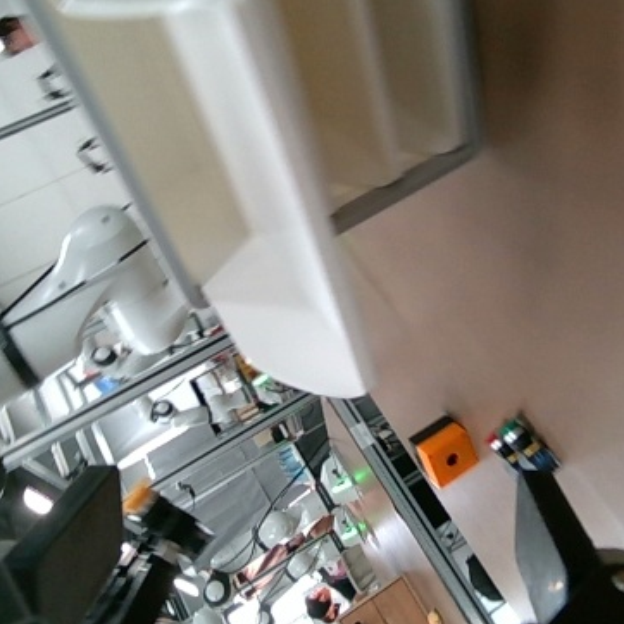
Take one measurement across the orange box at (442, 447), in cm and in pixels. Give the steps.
Real span: about 9.4 cm
Edges: (428, 426), (460, 475)
Span in the image = sqrt((460 - 428)^2 + (475 - 426)^2) = 59 px
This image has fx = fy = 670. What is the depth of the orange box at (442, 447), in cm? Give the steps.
Depth = focal length * real span / span in the image = 670 * 9.4 / 59 = 106.7 cm
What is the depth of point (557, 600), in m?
0.118
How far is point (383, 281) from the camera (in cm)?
104.8
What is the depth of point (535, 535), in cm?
13.4
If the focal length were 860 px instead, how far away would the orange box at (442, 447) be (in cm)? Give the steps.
Depth = focal length * real span / span in the image = 860 * 9.4 / 59 = 137.0 cm
